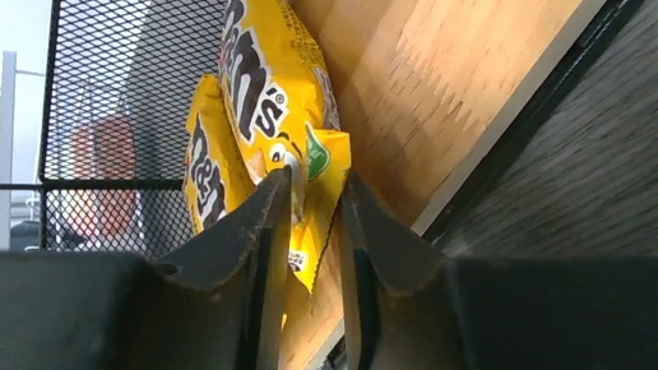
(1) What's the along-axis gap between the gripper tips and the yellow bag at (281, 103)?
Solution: 0.017 meters
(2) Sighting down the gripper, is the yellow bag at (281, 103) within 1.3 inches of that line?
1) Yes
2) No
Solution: 1
